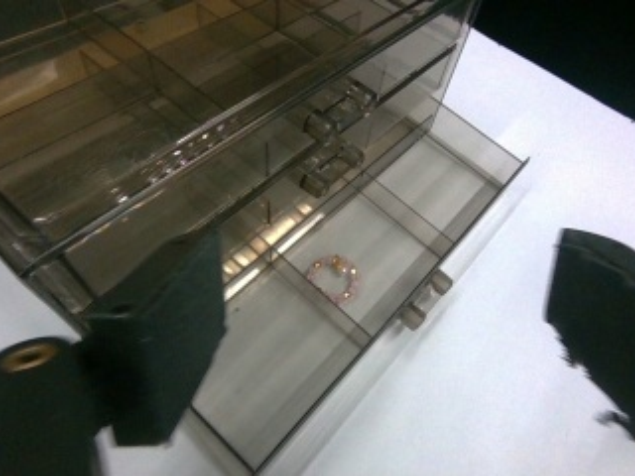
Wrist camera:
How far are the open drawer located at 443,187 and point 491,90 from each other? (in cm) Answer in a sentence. The distance is about 11.6 centimetres.
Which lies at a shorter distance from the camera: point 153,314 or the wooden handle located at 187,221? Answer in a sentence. This image doesn't seem to have a wooden handle in it.
